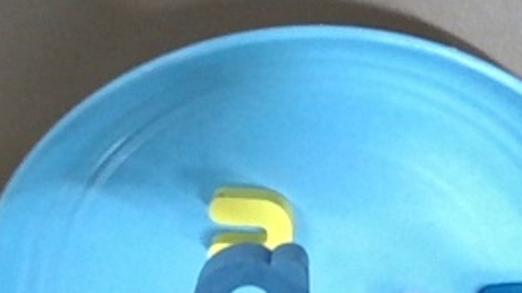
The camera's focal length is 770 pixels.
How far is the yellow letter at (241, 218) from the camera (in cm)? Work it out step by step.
True size ≈ 2.3 cm
Edges: (212, 220), (293, 215)
Size in pixels = sqrt((293 - 212)^2 + (220 - 215)^2) = 81 px
Depth = focal length * true size / size in pixels = 770 * 2.3 / 81 = 21.9 cm
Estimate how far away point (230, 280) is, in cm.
14.8
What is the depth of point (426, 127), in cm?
21.3
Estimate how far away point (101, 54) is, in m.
0.216
